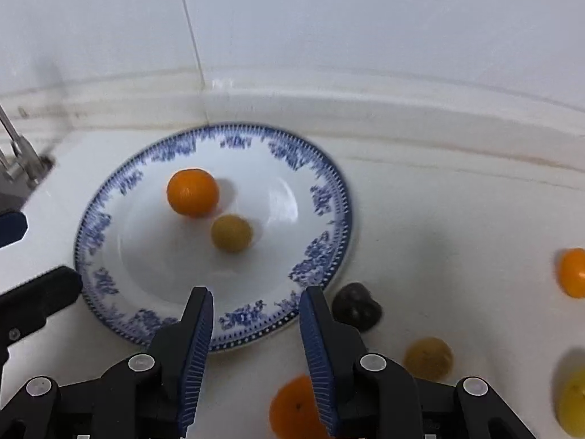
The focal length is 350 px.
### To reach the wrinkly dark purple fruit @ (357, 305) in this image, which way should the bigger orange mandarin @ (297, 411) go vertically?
Up.

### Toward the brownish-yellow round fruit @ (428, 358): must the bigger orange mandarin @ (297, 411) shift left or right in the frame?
Right.

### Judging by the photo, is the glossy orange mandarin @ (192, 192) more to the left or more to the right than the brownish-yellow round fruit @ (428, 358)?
Left.

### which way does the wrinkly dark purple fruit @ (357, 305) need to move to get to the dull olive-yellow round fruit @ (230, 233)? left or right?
Left.

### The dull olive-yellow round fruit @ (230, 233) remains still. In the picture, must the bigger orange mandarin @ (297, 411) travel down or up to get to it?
Up.

